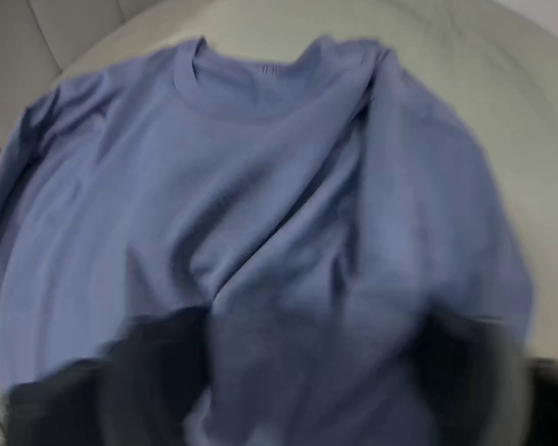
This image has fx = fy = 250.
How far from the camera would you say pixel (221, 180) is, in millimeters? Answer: It's about 138 mm away.
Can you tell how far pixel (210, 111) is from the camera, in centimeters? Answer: I'd estimate 14.8 cm.
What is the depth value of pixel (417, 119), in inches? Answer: 6.5 in.
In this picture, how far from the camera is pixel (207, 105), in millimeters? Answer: Estimated at 152 mm.
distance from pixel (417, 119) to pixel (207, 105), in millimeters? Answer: About 158 mm apart.
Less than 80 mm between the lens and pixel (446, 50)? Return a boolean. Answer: false
